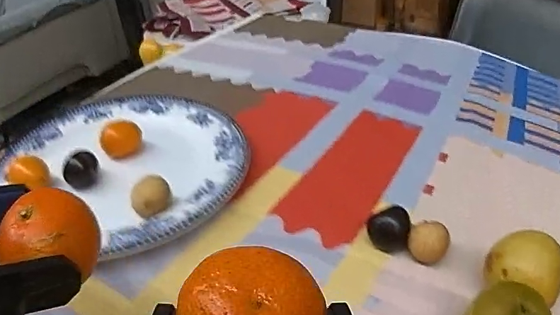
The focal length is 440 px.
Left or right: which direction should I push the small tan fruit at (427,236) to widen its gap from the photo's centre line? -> right
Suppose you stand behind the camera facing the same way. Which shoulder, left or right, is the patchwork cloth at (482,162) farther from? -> left
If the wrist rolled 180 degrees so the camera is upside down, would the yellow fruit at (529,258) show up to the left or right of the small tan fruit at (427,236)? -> left
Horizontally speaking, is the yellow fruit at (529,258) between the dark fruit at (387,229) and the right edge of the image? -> yes
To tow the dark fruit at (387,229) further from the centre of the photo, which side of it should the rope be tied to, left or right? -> right
